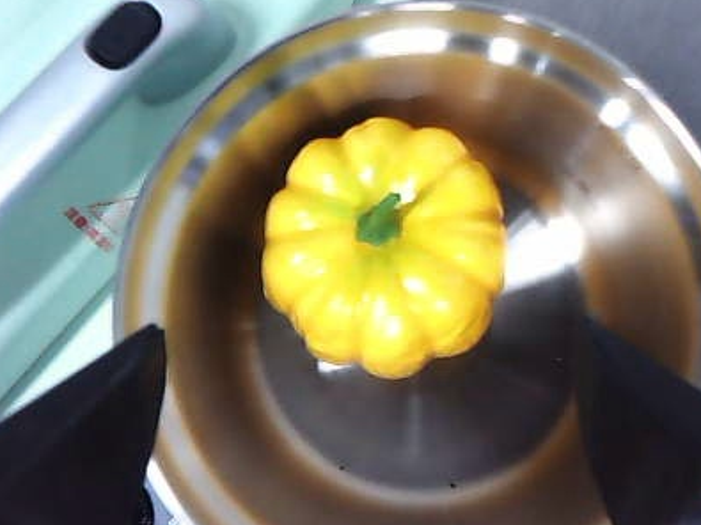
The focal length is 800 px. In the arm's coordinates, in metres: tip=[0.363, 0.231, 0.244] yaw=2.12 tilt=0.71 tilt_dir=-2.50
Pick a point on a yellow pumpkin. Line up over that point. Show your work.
Yellow pumpkin: at (382, 245)
Where the gripper would land: (400, 393)
Error right in the picture ≈ -0.004 m
Error up in the picture ≈ 0.040 m
Picture right, in the arm's axes = (cos(yaw), sin(yaw)) = (cos(2.12), sin(2.12)) = (-0.522, 0.853)
Picture up, in the arm's axes = (-sin(yaw), cos(yaw)) = (-0.853, -0.522)
Move = error right × picture right + error up × picture up = -0.004 × (-0.522, 0.853) + 0.040 × (-0.853, -0.522) = (-0.032, -0.024) m
Goal = tip + move = (0.363, 0.231) + (-0.032, -0.024) = (0.331, 0.207) m
Distance to move = √((-0.032)² + (-0.024)²) = 0.040 m
Already lined up (within 0.02 m)? 0.040 ≥ 0.02, so no
